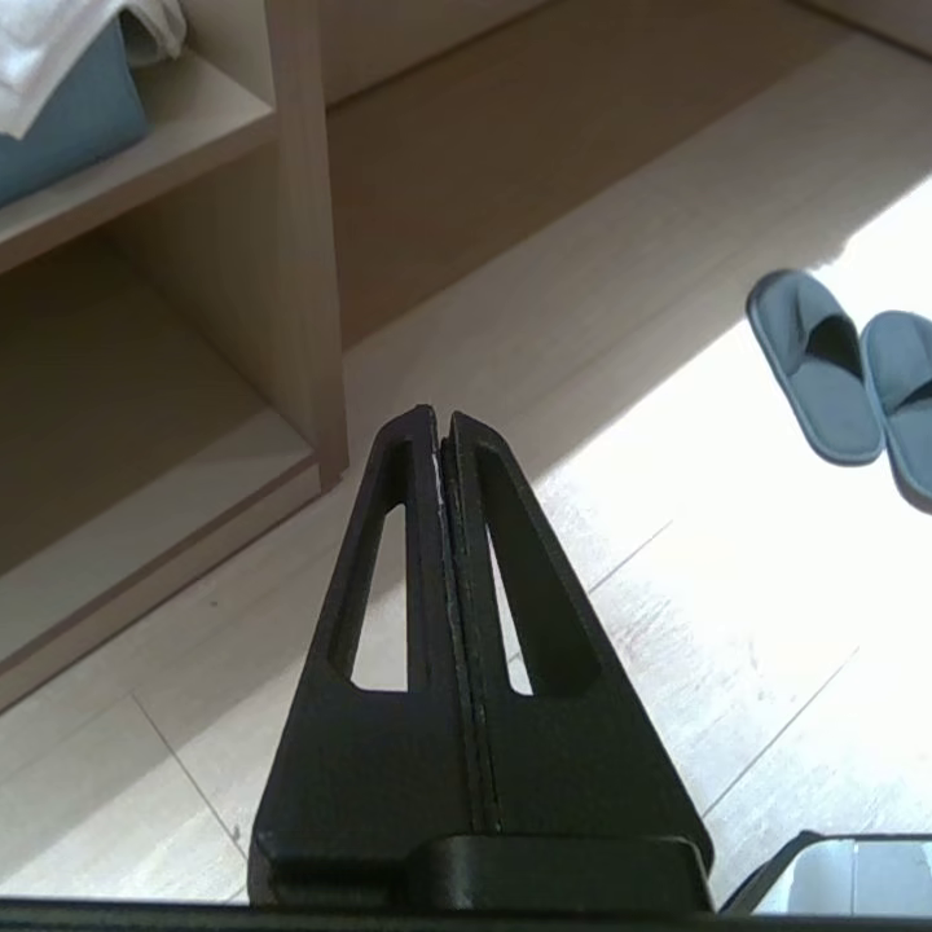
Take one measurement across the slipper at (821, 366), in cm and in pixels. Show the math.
Physical size: about 9.0 cm
Edge pixels: (782, 386), (858, 348)
Size in pixels = sqrt((858 - 782)^2 + (386 - 348)^2) = 85 px
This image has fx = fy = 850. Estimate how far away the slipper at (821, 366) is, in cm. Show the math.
Depth = focal length * physical size / size in pixels = 850 * 9.0 / 85 = 90.0 cm
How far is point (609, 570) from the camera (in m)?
0.813
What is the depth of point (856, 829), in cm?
65.9
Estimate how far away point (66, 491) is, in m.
0.781
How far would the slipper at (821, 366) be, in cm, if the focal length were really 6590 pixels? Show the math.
Depth = focal length * physical size / size in pixels = 6590 * 9.0 / 85 = 697.8 cm
